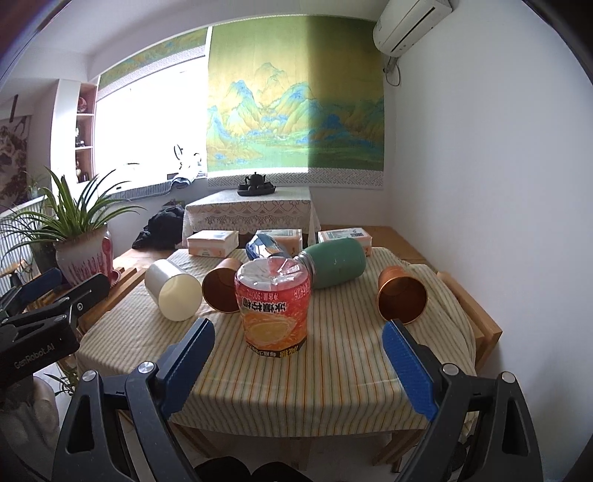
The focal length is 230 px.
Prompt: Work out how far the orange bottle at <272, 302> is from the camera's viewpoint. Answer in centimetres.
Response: 22.0cm

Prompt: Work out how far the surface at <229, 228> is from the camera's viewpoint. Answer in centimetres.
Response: 122.2cm

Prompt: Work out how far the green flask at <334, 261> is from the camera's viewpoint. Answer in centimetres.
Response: 37.0cm

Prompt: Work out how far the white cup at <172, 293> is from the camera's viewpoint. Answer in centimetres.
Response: 28.6cm

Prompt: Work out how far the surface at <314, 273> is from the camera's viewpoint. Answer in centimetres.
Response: 36.0cm

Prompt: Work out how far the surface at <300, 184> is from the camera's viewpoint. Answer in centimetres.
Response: 180.7cm

